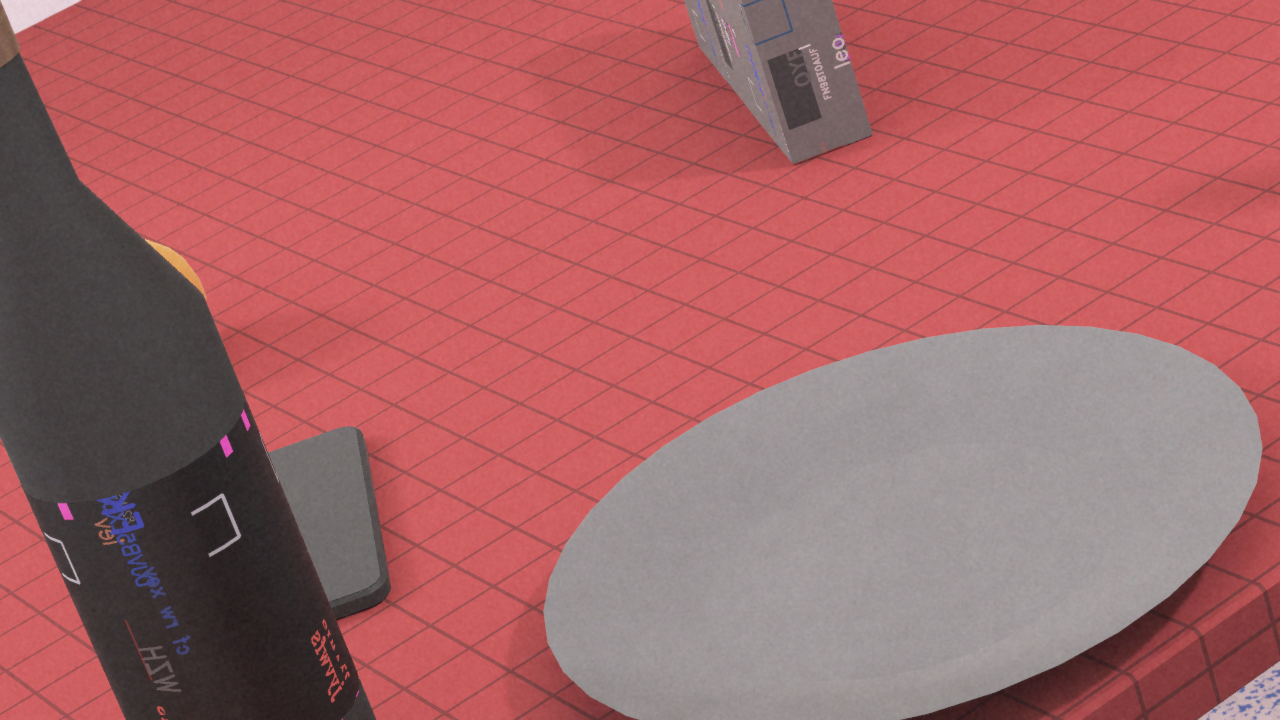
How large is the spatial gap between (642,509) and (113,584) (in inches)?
9.06

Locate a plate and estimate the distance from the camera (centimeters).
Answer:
(904, 528), 119.9 centimeters

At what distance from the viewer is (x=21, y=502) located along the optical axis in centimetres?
144.9

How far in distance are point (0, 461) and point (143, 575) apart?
0.431m

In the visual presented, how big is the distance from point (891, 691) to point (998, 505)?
0.386 feet

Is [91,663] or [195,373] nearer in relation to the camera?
[195,373]

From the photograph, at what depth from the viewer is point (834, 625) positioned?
115.6 centimetres

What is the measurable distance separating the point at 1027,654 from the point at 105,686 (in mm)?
378

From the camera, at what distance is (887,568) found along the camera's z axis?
1.178 metres

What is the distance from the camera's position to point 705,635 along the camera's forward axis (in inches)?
46.25

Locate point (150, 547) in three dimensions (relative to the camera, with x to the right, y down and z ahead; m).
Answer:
(-0.153, 0.058, 1.075)

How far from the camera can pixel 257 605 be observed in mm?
1096

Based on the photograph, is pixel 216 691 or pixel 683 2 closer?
pixel 216 691

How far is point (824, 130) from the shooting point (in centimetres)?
150.7

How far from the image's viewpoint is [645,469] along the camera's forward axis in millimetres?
1259

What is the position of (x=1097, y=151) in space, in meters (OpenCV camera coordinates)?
(0.190, -0.086, 1.429)

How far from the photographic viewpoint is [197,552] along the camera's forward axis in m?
1.080

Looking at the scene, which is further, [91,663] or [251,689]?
[91,663]
